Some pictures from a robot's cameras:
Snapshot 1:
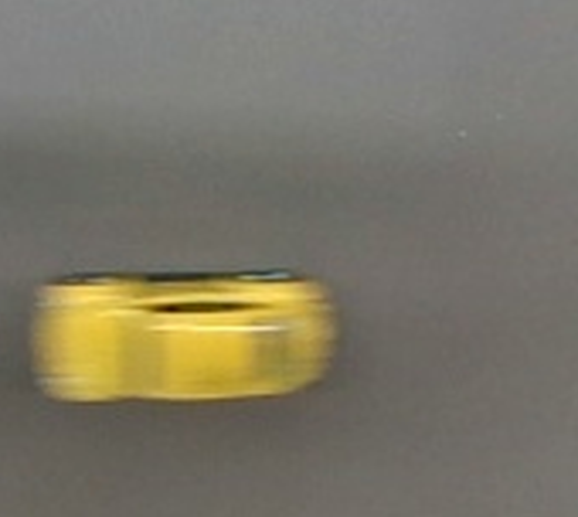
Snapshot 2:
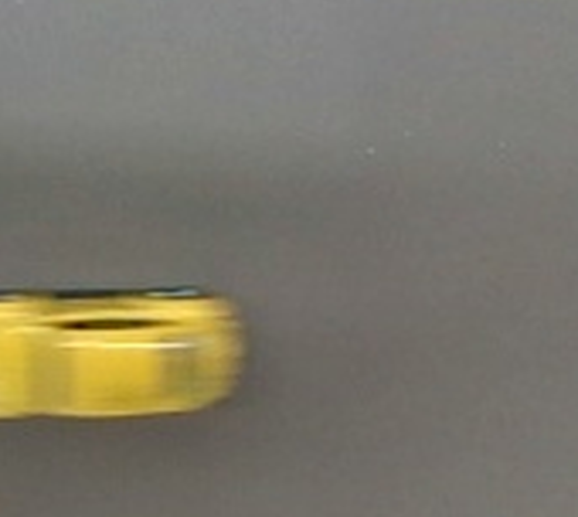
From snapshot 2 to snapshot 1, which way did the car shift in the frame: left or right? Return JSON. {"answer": "right"}
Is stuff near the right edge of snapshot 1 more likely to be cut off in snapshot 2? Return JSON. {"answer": "no"}
